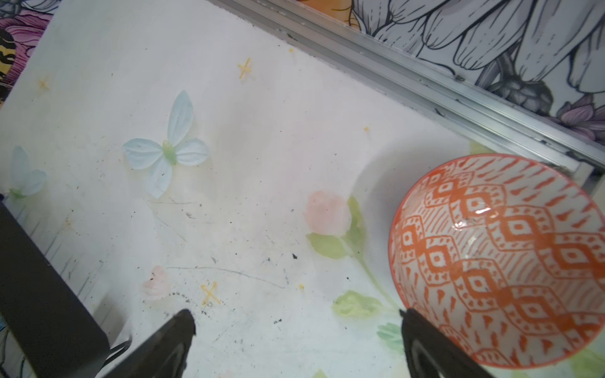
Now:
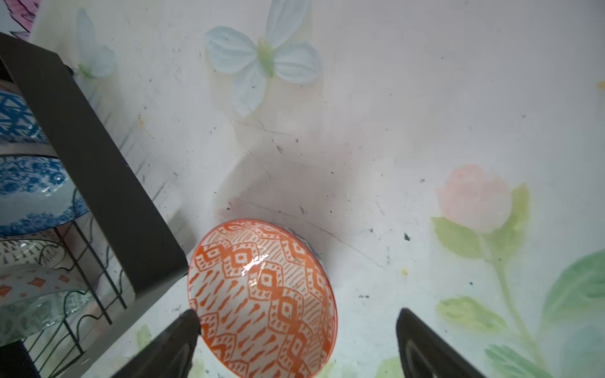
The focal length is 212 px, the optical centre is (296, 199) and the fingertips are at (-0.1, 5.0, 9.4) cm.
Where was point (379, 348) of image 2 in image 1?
[303, 369]
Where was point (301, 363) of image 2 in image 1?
out of view
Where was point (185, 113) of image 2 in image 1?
[108, 206]
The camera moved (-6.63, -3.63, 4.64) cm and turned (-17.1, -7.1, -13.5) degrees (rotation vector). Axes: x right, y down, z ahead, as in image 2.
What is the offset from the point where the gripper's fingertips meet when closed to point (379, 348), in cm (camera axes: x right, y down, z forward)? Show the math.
Match in image 1: (303, 369)
Lens distortion: small
Without the rotation = (303, 369) rotated by (17.1, 7.1, 13.5) degrees = (299, 284)
Disparity in x = 299 - 379 = -80 px
Pixels from centre = 299 - 296 = 3 px
Depth = (focal length * move right - pixels from centre * move ahead) / disparity = (212 * (-6.63) - 3 * 4.64) / (-80) = (-1405.56 - 13.92) / (-80) = -1419.48 / (-80) = 17.7 cm
Right of the camera: about 7.0 cm
Down from the camera: about 11.6 cm
Offset = (right, down, depth) - fingertips = (7.0, 11.6, 17.7) - (-0.1, 5.0, 9.4) = (7.1, 6.6, 8.3) cm
If I closed now, would that point be between the fingertips? no
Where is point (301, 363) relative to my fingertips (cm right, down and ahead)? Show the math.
Match in image 1: out of view, so can't triangulate
Depth: about 15.5 cm
Right of the camera: about 0.4 cm
Down from the camera: about 11.1 cm
Offset = (right, down, depth) - fingertips = (0.4, 11.1, 15.5) - (-0.1, 5.0, 9.4) = (0.5, 6.1, 6.1) cm
If I closed now, would that point be between the fingertips? no
